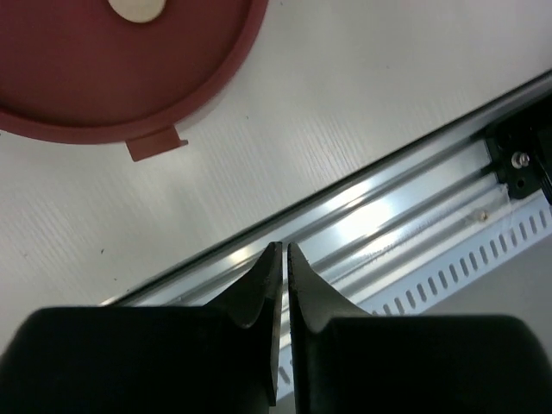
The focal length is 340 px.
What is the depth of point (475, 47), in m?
0.259
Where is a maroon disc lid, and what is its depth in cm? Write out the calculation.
Pixel: (90, 77)
Opposite edges: (133, 22), (133, 158)
Size in pixels = 158 - 22 = 136 px
True size ~ 5.2 cm
Distance from the camera = focal length * true size / size in pixels = 340 * 5.2 / 136 = 13.0 cm
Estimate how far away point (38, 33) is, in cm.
12.4
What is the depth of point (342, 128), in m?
0.248
